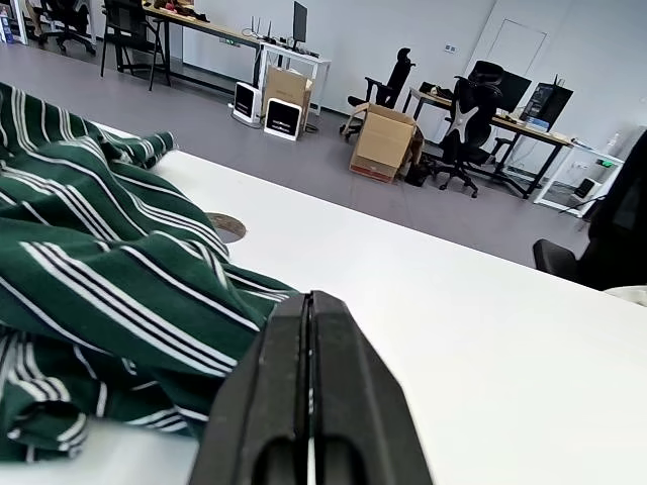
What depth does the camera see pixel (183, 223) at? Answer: Depth: 23.3 cm.
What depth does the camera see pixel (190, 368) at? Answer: Depth: 12.2 cm.
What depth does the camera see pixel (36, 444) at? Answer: Depth: 11.0 cm.
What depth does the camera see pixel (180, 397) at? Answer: Depth: 12.6 cm.
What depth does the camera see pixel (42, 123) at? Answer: Depth: 23.1 cm.
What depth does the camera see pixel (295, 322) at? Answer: Depth: 7.4 cm.
